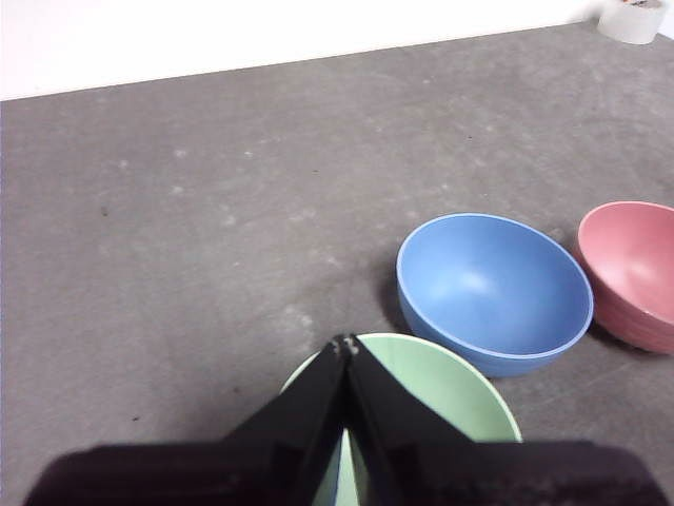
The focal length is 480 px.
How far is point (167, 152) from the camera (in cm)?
60.2
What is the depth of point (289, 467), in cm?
6.5
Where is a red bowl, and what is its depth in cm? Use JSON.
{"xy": [626, 237], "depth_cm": 47.0}
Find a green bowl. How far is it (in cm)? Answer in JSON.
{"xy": [436, 374], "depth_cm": 32.8}
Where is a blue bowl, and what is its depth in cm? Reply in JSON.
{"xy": [490, 289], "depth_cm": 44.2}
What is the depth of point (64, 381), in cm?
37.6
